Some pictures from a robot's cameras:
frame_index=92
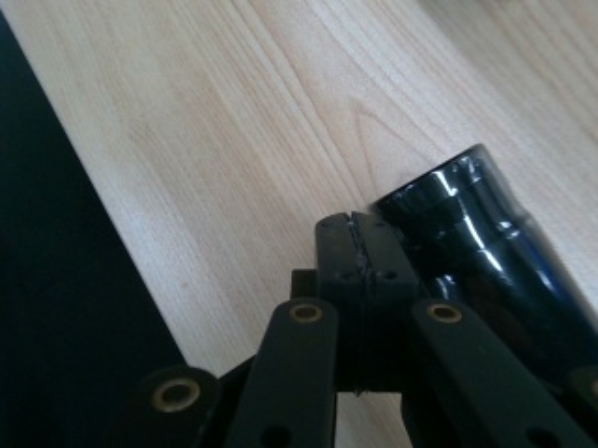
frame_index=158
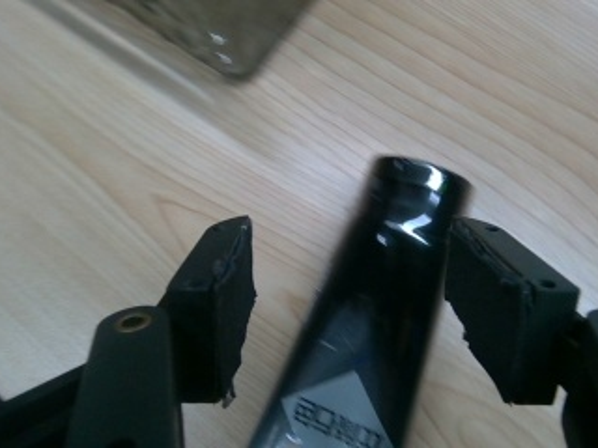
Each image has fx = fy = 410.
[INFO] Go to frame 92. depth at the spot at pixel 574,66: 132 mm
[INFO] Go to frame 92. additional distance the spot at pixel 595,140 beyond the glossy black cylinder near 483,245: 37 mm
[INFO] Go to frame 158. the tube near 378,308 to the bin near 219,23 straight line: 141 mm
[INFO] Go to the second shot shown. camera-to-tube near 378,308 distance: 130 mm
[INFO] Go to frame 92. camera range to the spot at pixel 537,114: 133 mm
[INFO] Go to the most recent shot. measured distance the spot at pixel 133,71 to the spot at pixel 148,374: 174 mm
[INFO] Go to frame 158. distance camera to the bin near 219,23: 181 mm
